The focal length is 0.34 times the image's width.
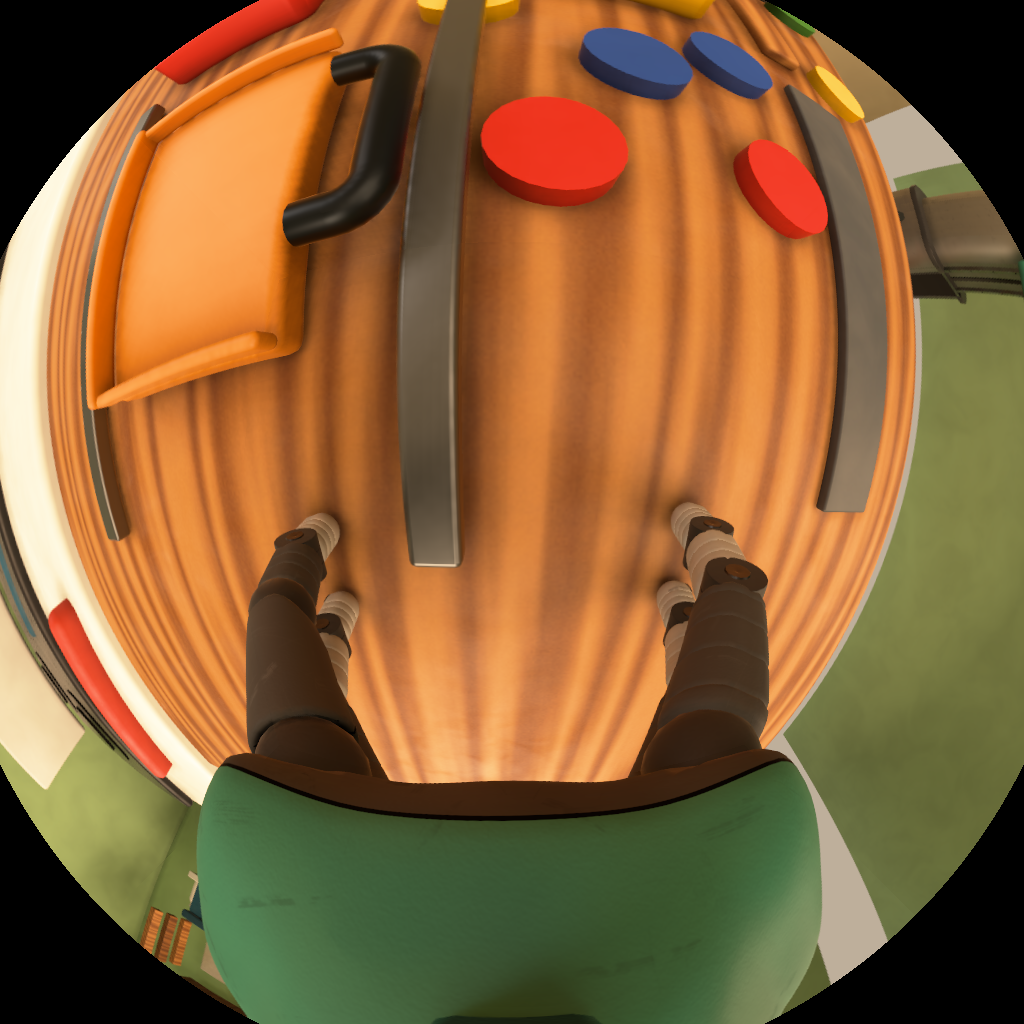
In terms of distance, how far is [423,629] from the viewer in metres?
0.149

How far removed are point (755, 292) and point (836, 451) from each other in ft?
0.291

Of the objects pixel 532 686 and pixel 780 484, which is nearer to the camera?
pixel 780 484

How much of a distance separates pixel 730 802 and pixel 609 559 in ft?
0.393

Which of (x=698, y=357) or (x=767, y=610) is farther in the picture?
(x=767, y=610)

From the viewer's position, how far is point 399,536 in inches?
5.20

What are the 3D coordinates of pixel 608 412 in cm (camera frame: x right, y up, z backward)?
(3.5, 3.6, -11.7)

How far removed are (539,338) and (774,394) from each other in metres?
0.106

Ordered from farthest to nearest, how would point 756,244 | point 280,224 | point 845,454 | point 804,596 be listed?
point 804,596 → point 845,454 → point 756,244 → point 280,224

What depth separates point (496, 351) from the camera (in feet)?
0.357

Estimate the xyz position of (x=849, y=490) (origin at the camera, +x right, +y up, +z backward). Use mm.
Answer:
(184, 12, -123)

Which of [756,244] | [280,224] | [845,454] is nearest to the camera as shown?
[280,224]

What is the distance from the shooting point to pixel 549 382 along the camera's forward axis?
0.113m

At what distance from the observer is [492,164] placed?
0.073m

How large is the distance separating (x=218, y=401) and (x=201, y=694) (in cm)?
26.3

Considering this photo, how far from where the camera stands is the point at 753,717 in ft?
0.118

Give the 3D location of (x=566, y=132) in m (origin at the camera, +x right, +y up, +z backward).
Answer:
(0.019, 0.133, -0.066)

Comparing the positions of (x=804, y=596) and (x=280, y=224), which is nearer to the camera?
(x=280, y=224)

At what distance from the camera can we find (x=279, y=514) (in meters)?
0.127

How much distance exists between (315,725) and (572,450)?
11.2 centimetres

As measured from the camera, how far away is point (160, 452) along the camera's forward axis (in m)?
0.112

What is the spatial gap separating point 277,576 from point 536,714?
16.1cm

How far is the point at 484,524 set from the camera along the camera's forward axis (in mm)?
131
